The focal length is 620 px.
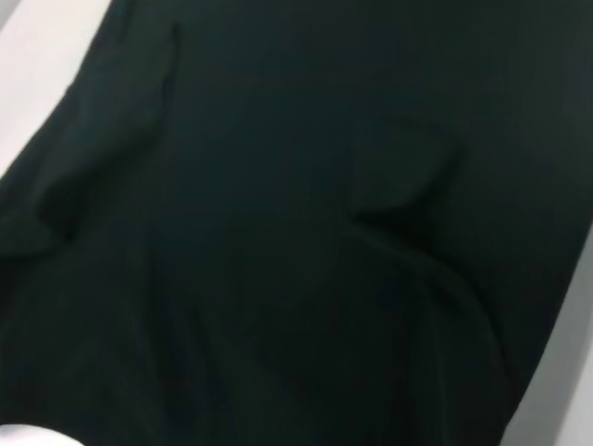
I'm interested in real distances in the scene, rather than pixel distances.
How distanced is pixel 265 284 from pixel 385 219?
77 mm

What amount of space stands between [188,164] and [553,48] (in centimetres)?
23.8

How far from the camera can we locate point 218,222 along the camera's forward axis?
38.1 centimetres

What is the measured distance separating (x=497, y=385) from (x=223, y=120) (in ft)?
0.82

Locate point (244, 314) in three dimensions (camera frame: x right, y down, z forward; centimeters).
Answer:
(-2.9, 5.1, 34.2)

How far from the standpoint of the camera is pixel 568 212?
0.27 meters

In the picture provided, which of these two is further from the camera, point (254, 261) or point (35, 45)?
point (35, 45)

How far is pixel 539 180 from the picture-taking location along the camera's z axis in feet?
0.92

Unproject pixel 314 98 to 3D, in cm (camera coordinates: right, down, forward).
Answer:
(1.1, -7.6, 38.1)

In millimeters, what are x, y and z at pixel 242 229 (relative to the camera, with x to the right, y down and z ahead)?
(-32, 4, 367)

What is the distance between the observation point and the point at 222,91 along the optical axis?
1.439 ft

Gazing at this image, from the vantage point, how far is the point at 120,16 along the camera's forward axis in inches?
22.25

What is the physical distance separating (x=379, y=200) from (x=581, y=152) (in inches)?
3.74

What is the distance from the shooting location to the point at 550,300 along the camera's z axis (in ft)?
0.90

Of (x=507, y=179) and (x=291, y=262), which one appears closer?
(x=507, y=179)

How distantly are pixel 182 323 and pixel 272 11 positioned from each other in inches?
8.87

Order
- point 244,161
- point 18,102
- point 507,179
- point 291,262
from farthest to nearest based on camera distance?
point 18,102 → point 244,161 → point 291,262 → point 507,179

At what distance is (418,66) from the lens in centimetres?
34.2

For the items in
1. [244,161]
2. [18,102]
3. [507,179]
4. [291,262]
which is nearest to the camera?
[507,179]

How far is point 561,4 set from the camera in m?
0.31

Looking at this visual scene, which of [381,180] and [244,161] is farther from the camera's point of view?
[244,161]

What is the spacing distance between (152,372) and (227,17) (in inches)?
10.34

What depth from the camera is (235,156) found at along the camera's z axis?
15.75 inches
